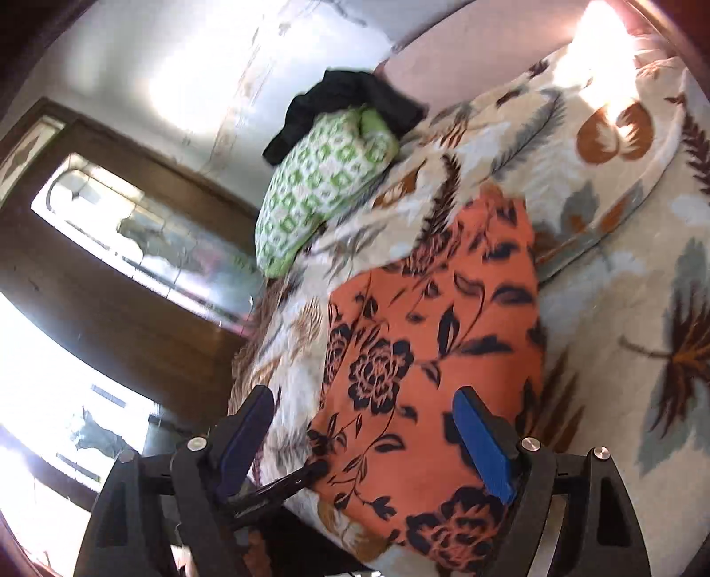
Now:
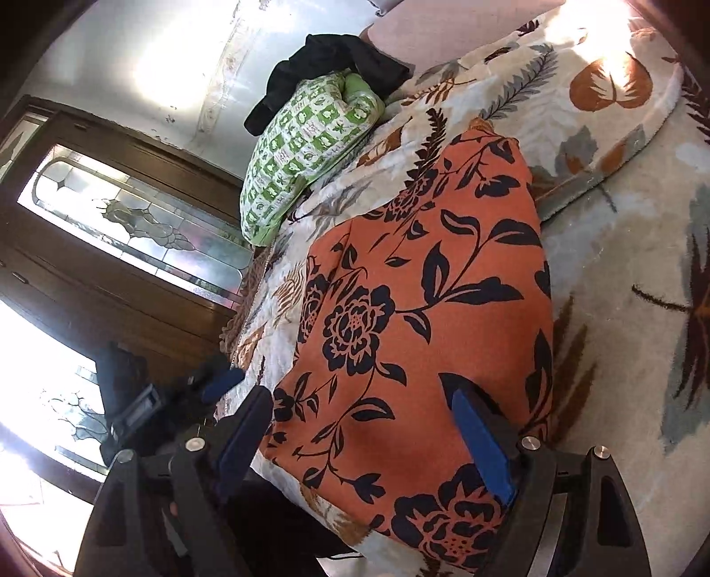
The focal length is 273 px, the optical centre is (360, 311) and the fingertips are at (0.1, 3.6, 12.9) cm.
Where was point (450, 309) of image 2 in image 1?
[457, 361]
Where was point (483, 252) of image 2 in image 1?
[486, 312]
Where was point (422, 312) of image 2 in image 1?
[435, 363]
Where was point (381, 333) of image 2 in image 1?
[401, 380]
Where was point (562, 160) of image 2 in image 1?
[566, 217]
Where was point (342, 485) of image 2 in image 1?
[364, 506]
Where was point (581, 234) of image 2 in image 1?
[577, 292]
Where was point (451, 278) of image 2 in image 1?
[460, 334]
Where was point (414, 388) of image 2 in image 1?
[425, 425]
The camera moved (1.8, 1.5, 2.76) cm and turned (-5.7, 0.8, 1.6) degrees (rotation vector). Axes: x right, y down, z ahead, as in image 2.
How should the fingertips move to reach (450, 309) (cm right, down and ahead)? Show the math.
Match in image 1: (457, 361)
Lens distortion: too large to triangulate
Depth by eye ≈ 13.2 cm
Right of the camera ≈ 4.6 cm
Down from the camera ≈ -0.1 cm
Offset = (right, down, depth) − fingertips = (4.6, -0.1, 13.2) − (0.1, 3.6, 12.9) = (4.5, -3.7, 0.3) cm
Between the fingers? no
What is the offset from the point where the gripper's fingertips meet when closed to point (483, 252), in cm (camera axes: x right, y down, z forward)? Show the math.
Match in image 1: (486, 312)
Lens distortion: too large to triangulate
Depth by eye ≈ 12.8 cm
Right of the camera ≈ 6.4 cm
Down from the camera ≈ -3.0 cm
Offset = (right, down, depth) − fingertips = (6.4, -3.0, 12.8) − (0.1, 3.6, 12.9) = (6.3, -6.6, -0.1) cm
Between the fingers? no
